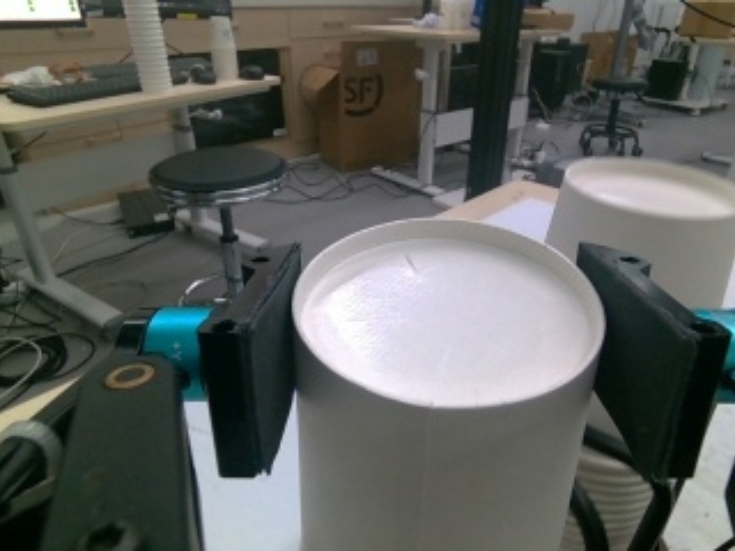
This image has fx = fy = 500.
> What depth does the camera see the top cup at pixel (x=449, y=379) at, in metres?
0.07 m.
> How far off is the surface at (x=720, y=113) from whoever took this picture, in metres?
4.00 m.
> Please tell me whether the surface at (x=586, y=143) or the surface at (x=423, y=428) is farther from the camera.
The surface at (x=586, y=143).
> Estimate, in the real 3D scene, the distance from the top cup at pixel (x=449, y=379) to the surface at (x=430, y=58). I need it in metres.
2.32 m.
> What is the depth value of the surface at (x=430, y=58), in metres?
2.16 m.
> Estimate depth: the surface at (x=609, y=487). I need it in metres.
0.17 m.
